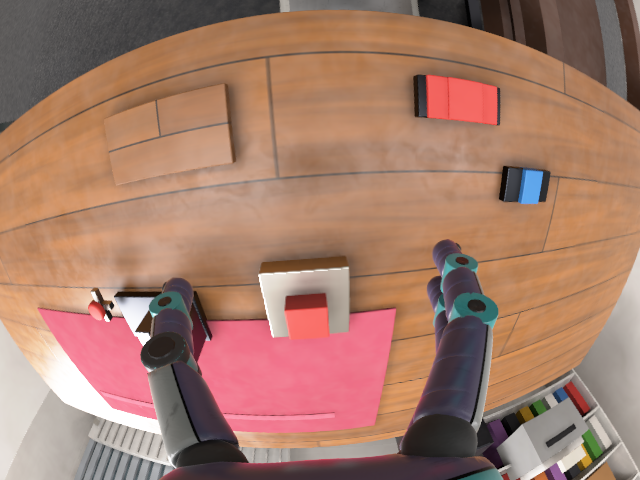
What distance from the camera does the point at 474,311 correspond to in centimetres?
6.5

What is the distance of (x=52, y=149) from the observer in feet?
0.78

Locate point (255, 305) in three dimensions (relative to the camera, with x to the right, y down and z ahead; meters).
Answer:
(-0.093, 0.095, 0.367)

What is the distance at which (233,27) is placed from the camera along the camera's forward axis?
21.3cm

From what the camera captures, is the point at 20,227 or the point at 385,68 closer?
the point at 385,68

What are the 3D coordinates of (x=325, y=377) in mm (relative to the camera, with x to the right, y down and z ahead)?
(10, 251, 438)

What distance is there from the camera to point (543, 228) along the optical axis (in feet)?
1.12

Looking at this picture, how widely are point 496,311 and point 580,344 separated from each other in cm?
105.5

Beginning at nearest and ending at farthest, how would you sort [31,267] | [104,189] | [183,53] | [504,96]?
[183,53], [504,96], [104,189], [31,267]

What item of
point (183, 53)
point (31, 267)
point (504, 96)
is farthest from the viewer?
point (31, 267)

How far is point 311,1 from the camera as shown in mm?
553

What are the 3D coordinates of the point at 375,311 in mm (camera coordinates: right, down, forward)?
(82, 105, 375)

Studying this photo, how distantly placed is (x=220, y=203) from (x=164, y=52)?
20.3 cm

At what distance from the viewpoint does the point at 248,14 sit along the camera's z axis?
0.73m

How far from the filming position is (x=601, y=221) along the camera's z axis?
0.34 m

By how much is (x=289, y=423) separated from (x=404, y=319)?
0.39 meters

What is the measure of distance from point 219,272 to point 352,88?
0.931 ft

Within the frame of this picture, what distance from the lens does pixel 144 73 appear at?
8.76 inches

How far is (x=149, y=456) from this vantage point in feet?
4.42

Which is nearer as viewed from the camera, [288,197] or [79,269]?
[288,197]

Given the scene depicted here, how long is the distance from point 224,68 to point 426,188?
0.28 metres

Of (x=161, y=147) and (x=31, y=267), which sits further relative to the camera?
(x=31, y=267)

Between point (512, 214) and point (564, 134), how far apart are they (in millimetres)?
174
